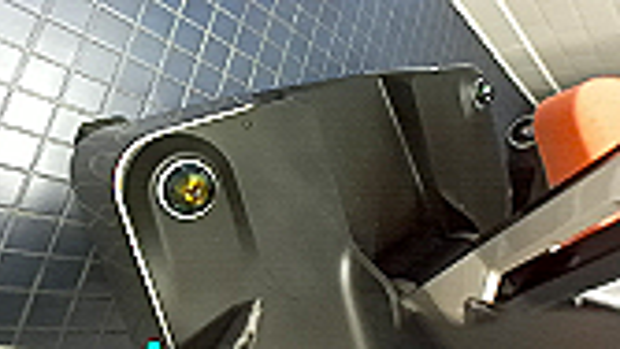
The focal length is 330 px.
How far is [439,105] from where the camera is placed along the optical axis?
0.53 meters

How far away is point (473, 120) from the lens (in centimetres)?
58.0

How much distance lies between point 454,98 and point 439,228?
214 mm

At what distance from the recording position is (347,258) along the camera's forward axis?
389 mm

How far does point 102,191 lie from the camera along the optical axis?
0.947 ft

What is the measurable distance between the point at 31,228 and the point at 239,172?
1.135ft

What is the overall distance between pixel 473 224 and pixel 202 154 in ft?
1.42

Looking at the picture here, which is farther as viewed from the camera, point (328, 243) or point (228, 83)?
point (228, 83)

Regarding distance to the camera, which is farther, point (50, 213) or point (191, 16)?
point (191, 16)

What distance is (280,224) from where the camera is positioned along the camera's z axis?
1.145ft

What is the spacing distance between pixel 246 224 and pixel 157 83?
34.1cm

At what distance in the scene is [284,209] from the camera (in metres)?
0.35

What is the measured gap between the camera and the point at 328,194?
1.271 feet

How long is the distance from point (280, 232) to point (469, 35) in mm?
1006

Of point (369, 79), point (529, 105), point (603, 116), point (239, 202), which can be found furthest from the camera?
point (529, 105)

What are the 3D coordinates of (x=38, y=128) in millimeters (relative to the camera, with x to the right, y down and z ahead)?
(-377, -65, 454)

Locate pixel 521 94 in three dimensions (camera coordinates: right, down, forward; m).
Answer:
(0.871, -0.329, 1.390)

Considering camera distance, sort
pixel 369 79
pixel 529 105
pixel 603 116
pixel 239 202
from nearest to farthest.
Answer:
pixel 239 202, pixel 603 116, pixel 369 79, pixel 529 105

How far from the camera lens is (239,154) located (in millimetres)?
334

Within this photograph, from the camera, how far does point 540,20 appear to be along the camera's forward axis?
3.433 feet

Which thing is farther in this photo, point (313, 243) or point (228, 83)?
point (228, 83)

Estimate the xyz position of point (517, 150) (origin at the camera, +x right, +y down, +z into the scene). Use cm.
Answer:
(88.4, -10.2, 143.0)

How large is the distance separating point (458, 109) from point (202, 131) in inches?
16.84
